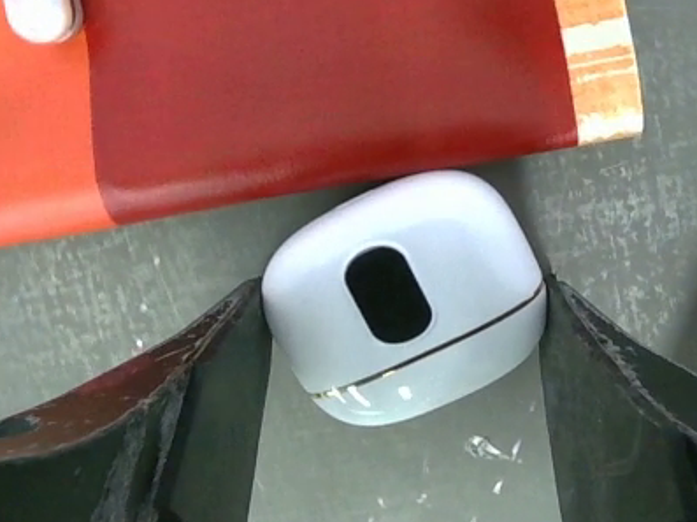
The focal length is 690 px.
To pick up the cream charging case, how wide is it across?
(1) 4 in
(2) 2 in
(3) 9 in
2
How far does the cream charging case lie from the point of view of this shot? I need it in inches. No need to be exact.
5 in
